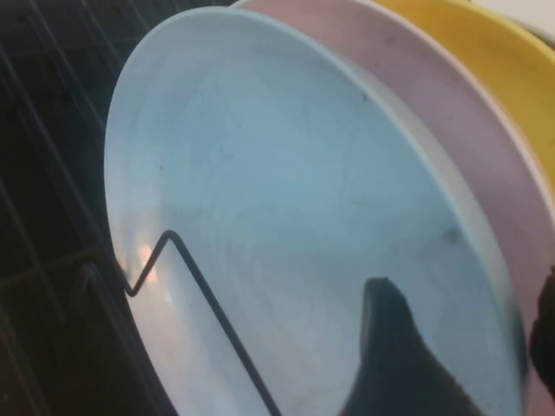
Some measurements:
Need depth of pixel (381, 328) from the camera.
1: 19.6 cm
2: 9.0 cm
2
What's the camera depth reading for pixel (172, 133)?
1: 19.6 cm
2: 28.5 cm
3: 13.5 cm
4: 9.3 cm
1
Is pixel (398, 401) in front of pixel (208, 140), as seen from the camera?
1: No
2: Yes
2
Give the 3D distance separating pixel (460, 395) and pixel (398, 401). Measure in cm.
0.9 cm.
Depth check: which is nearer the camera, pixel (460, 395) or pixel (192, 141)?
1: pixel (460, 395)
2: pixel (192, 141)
1
